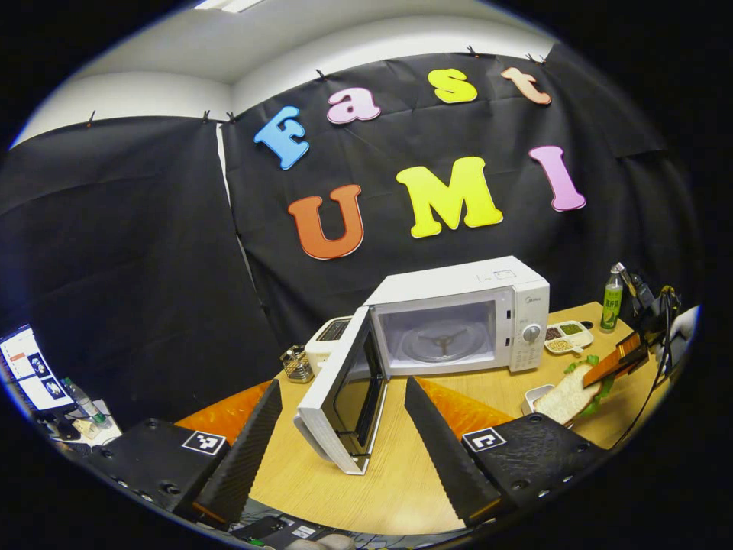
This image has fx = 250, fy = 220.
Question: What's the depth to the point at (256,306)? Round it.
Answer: 0.94 m

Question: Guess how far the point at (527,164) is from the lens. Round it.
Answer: 0.66 m

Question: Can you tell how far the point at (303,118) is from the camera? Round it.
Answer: 0.80 m

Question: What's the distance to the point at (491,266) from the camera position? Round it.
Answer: 0.56 m

